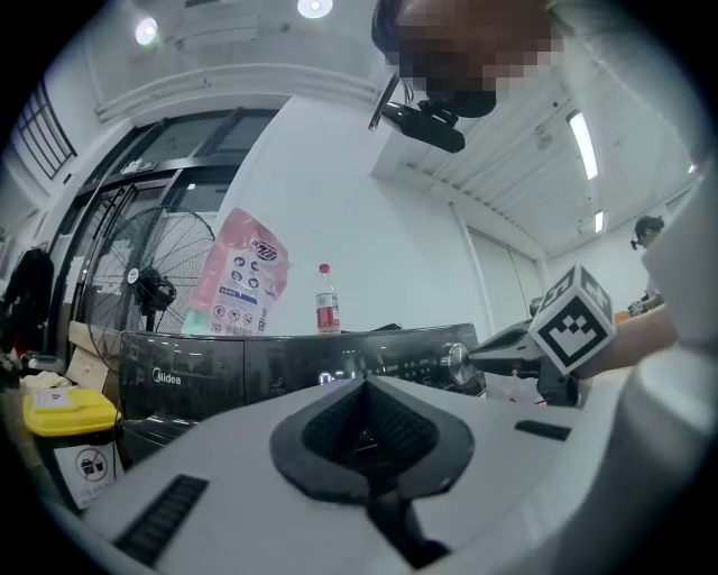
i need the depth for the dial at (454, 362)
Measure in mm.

222 mm

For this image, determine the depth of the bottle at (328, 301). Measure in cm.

46.1 cm

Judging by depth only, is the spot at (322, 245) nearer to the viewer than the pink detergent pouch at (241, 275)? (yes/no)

No

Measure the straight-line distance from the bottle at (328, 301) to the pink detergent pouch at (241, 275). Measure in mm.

235 mm

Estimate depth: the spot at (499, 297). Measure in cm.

202.7 cm

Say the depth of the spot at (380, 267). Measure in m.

1.213 m

